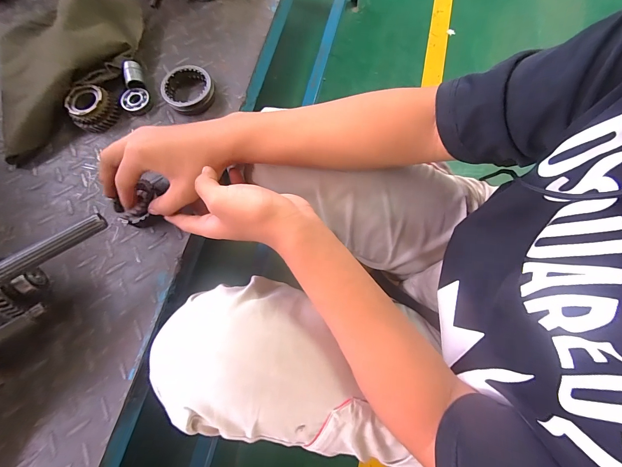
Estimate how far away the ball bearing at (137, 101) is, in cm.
42.8
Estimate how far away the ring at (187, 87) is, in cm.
42.7
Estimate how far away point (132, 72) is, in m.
0.424
